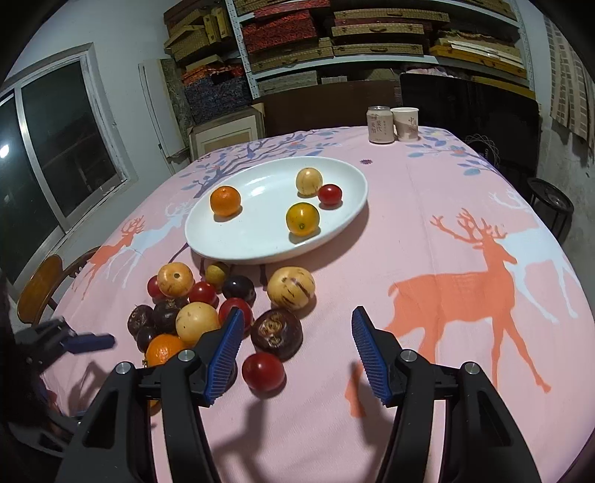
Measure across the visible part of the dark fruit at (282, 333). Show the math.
True span ~ 4.1 cm
Edge pixels: (253, 322), (302, 342)
Span in the image = sqrt((302 - 253)**2 + (342 - 322)**2) = 53 px
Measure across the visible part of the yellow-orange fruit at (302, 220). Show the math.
True span ~ 3.6 cm
Edge pixels: (285, 220), (319, 220)
Span in the image = 319 - 285 = 34 px
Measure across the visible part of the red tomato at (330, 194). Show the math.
True span ~ 3.1 cm
Edge pixels: (317, 194), (341, 194)
Span in the image = 341 - 317 = 24 px
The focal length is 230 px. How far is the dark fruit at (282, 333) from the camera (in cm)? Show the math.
Depth = focal length * true span / span in the image = 230 * 4.1 / 53 = 17.8 cm
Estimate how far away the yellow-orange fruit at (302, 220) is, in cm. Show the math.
Depth = focal length * true span / span in the image = 230 * 3.6 / 34 = 24.4 cm
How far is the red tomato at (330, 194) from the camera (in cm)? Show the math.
Depth = focal length * true span / span in the image = 230 * 3.1 / 24 = 29.7 cm
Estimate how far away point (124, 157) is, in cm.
108.9
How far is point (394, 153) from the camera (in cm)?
42.8
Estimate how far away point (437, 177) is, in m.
0.32
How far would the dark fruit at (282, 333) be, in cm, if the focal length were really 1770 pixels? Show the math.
Depth = focal length * true span / span in the image = 1770 * 4.1 / 53 = 136.9 cm
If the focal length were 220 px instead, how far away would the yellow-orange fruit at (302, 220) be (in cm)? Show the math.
Depth = focal length * true span / span in the image = 220 * 3.6 / 34 = 23.3 cm
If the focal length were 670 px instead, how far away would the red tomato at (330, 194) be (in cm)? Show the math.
Depth = focal length * true span / span in the image = 670 * 3.1 / 24 = 86.5 cm
